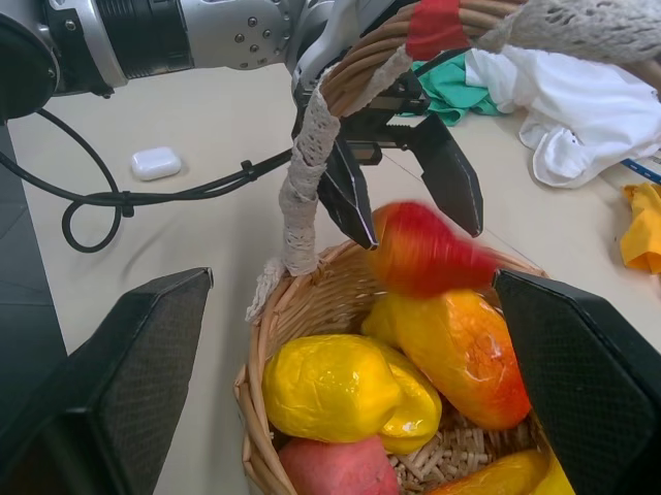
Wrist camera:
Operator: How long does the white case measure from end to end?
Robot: ~51 mm.
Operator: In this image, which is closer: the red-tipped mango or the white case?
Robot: The red-tipped mango.
